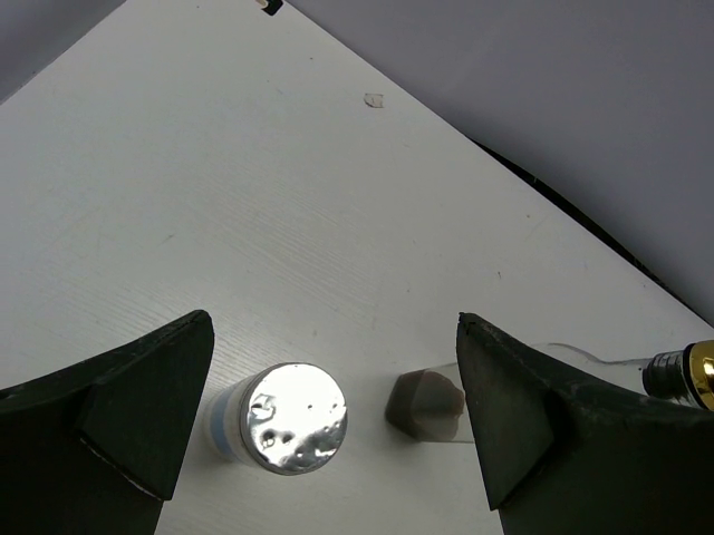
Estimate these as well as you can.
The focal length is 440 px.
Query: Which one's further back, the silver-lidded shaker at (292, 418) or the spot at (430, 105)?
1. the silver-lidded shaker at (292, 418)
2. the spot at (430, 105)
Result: 2
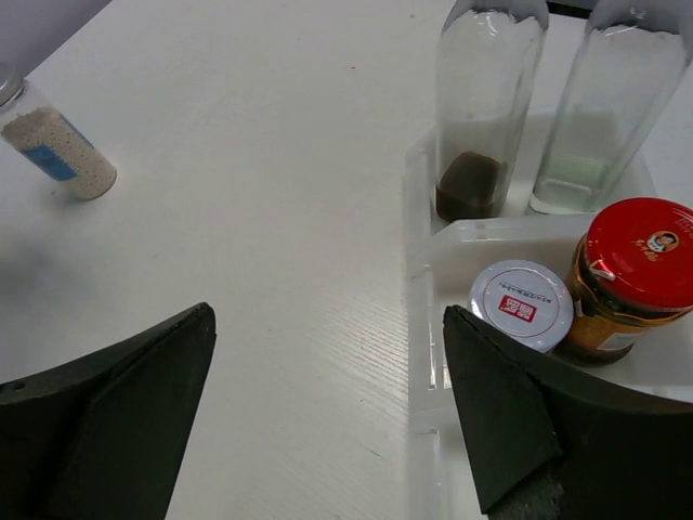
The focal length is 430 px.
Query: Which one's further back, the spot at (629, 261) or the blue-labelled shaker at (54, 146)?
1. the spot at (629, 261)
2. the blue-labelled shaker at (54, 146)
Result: 2
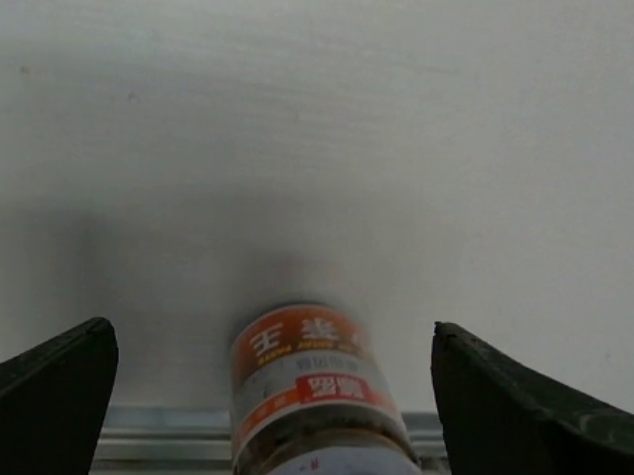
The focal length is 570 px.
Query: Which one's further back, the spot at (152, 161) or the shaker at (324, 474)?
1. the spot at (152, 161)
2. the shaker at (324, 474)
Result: 1
